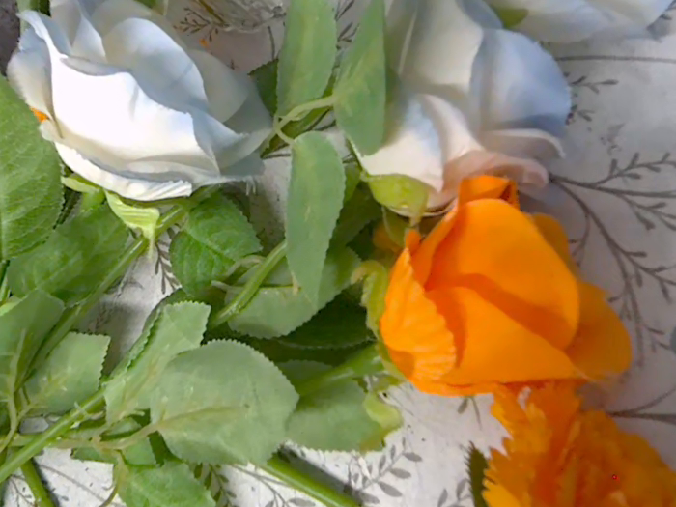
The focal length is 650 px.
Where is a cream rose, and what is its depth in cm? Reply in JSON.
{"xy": [156, 121], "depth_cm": 18.4}
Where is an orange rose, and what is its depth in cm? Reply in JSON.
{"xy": [491, 318], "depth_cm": 15.4}
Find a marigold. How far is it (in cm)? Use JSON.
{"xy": [587, 499], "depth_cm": 14.0}
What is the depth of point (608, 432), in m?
0.157
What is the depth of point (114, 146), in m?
0.190
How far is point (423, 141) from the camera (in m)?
0.163
